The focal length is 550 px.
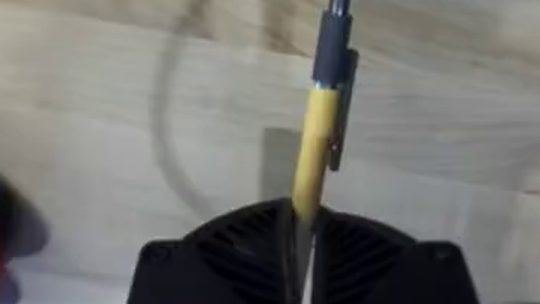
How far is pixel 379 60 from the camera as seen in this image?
0.821 feet

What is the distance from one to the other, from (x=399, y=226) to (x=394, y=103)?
0.063 meters

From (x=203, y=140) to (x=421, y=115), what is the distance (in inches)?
4.10

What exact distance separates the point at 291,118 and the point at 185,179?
61mm

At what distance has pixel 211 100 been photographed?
0.857 ft

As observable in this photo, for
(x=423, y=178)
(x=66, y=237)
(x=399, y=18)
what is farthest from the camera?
(x=66, y=237)

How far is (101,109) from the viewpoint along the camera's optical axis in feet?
0.873

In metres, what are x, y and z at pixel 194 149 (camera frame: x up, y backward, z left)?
(0.001, -0.269, 0.036)

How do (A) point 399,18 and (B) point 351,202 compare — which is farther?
(B) point 351,202

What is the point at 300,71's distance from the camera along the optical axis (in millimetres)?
254

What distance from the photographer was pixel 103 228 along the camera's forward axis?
0.284 metres

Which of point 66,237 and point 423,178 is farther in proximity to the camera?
point 66,237

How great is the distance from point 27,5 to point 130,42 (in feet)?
0.155

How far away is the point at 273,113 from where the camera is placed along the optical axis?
0.261m

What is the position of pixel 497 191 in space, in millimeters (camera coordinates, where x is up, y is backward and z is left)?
(-20, -264, -112)

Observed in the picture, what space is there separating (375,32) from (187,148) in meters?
0.104

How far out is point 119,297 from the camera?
295 mm

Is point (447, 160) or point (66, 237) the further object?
point (66, 237)

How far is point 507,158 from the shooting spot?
0.259 m

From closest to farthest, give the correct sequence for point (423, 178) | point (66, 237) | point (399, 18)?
point (399, 18), point (423, 178), point (66, 237)

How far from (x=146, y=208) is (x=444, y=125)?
0.151m

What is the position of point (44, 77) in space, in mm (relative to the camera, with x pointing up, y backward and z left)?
(34, -264, 105)

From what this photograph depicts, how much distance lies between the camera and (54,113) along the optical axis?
0.269 metres
